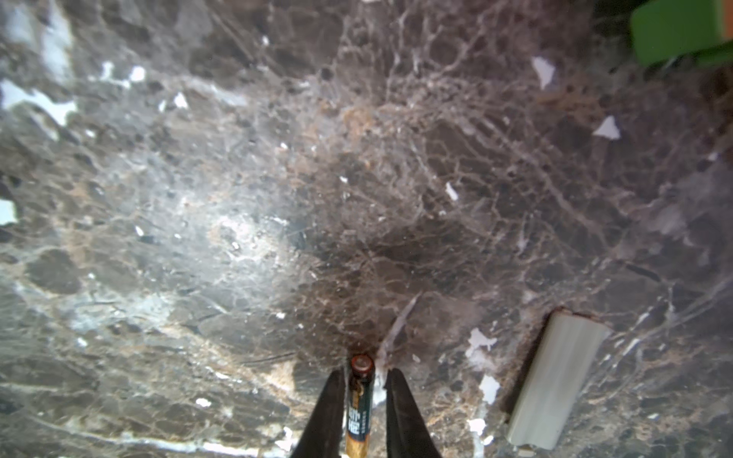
The left/right displacement of the pale flat strip located at (x=556, y=377) relative to the tool tip is 77 mm right.
Before approaching the batteries located at (x=360, y=392), the arm must first move 0 mm left and 5 mm down.
The camera is separated from the batteries located at (x=360, y=392) by 96 mm.
